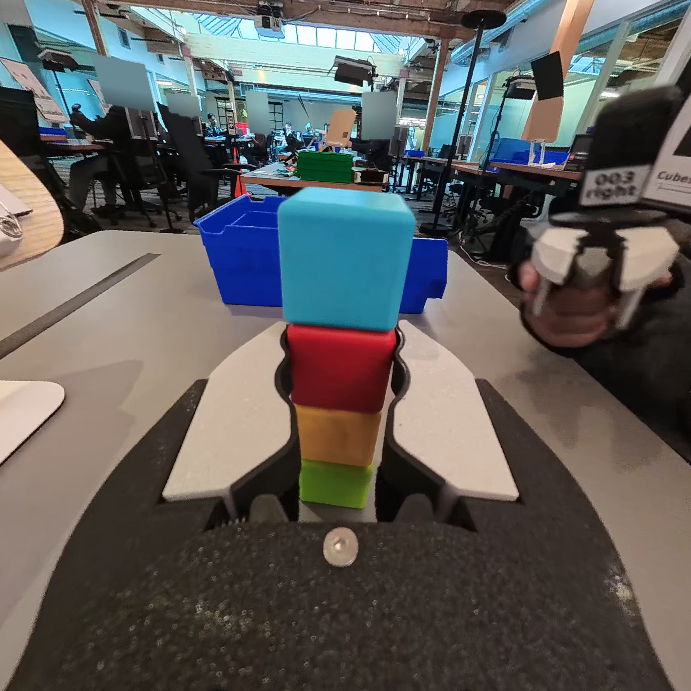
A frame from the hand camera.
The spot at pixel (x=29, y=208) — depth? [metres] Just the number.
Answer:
0.198
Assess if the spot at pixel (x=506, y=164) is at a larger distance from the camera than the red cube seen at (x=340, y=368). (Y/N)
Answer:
Y.
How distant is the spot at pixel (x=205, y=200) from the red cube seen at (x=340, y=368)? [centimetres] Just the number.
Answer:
221.8
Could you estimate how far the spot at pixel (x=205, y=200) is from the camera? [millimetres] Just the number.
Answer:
1898
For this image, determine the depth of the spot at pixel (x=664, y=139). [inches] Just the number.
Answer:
8.2
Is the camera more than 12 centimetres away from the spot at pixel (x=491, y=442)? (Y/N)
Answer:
N.
